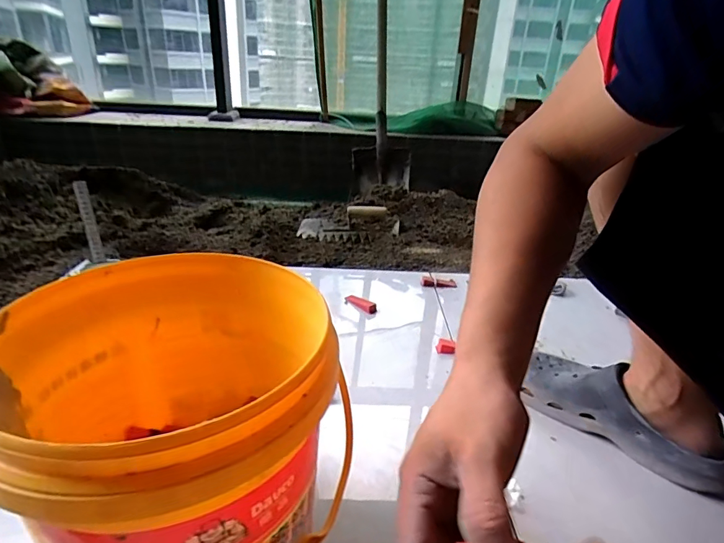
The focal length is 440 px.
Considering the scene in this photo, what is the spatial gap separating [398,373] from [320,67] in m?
1.59

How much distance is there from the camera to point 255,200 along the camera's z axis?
165.0 cm

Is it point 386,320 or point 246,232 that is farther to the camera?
point 386,320

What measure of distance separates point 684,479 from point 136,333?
0.61m

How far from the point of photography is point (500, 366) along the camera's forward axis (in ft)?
0.96

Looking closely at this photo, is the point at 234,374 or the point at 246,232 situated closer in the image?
the point at 234,374

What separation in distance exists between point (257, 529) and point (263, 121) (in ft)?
5.71

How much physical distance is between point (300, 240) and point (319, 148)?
2.082 ft

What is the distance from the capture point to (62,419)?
1.253 feet

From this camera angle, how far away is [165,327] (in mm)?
442

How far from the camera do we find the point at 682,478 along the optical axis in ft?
1.61

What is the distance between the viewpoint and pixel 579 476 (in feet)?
1.73

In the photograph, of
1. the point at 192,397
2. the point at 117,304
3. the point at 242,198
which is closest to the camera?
the point at 117,304

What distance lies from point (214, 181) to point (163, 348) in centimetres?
133.5

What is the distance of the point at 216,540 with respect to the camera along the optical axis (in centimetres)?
27.8

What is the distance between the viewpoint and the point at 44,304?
0.35m

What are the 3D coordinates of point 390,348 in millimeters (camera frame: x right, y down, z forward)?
(151, 404, 2305)

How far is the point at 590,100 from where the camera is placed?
31.7 centimetres

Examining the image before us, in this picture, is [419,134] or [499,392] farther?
[419,134]

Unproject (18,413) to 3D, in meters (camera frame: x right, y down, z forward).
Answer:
(-0.256, 0.106, 0.328)

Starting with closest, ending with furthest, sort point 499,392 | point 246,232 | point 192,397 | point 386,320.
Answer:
point 499,392
point 192,397
point 246,232
point 386,320

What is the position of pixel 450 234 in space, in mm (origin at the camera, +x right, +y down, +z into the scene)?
(247, -103, 1233)

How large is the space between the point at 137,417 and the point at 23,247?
675 mm
